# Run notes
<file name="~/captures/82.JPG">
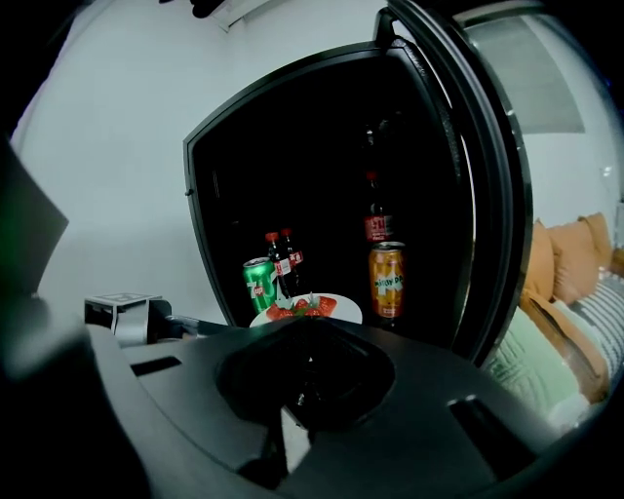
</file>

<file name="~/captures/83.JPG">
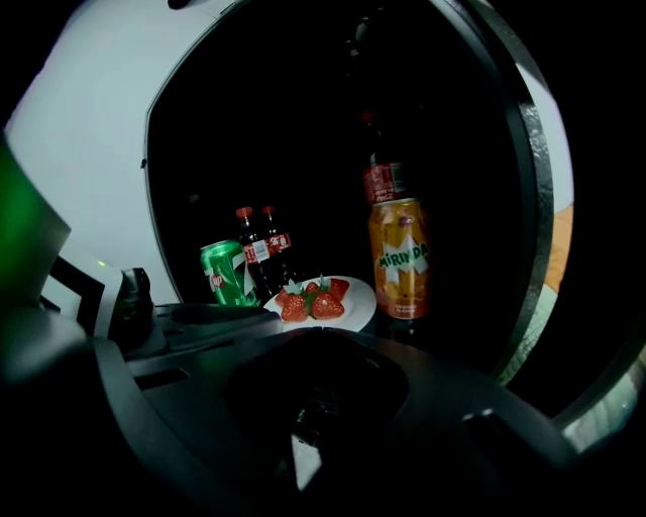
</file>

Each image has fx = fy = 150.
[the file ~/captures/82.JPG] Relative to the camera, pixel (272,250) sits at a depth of twelve inches.
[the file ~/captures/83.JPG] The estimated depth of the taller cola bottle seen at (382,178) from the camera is six inches.
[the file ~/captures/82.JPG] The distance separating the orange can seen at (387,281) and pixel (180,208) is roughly twenty-six inches.
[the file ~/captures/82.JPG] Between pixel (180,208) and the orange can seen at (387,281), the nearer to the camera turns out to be the orange can seen at (387,281).
